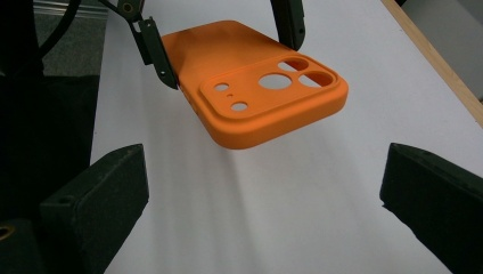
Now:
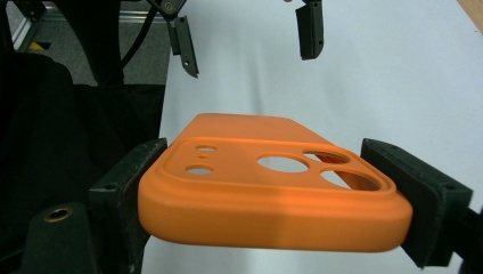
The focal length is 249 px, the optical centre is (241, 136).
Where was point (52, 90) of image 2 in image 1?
out of view
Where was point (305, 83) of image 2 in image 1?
hidden
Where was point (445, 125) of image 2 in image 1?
[391, 107]
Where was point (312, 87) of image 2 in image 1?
hidden
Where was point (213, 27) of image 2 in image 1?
[157, 6]
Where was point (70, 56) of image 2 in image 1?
out of view
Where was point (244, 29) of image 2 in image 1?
[193, 10]
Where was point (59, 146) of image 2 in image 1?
out of view
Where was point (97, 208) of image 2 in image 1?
on the gripper
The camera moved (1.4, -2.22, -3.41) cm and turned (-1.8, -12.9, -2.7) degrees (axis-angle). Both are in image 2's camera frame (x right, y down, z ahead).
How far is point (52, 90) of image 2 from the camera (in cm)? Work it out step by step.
In image 1: out of view, so can't triangulate
Depth ≈ 30.1 cm
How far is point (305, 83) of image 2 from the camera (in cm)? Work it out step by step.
In image 1: hidden, so can't triangulate
Depth ≈ 32.8 cm
